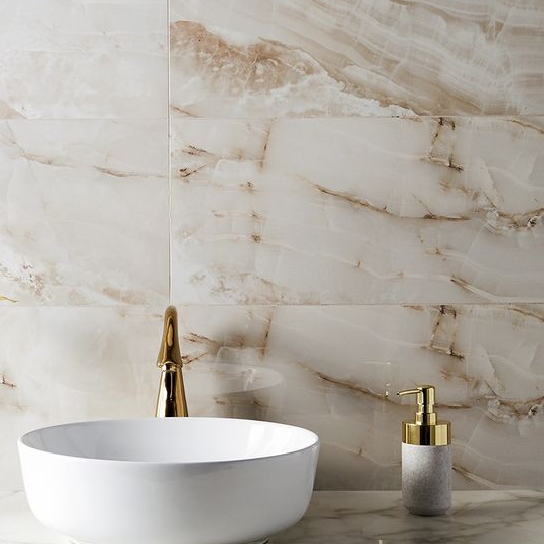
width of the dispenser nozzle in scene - 0.06 metres
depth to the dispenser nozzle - 1.96 metres
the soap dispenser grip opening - 0.07 metres
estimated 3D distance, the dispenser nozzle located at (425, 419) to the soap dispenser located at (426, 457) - 0.05 metres
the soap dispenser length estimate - 0.18 metres
